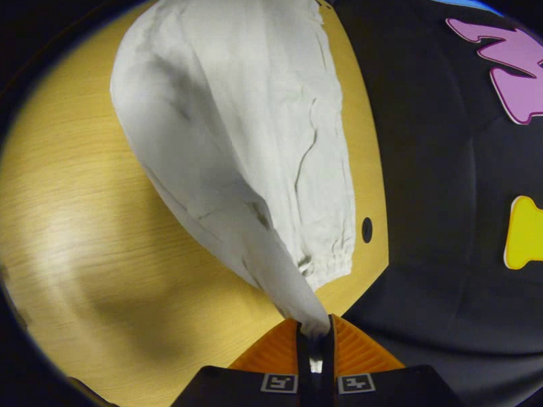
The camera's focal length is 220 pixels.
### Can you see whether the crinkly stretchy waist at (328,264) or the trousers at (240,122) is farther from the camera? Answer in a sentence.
In this photo, of the crinkly stretchy waist at (328,264) and the trousers at (240,122), the more distant one is the crinkly stretchy waist.

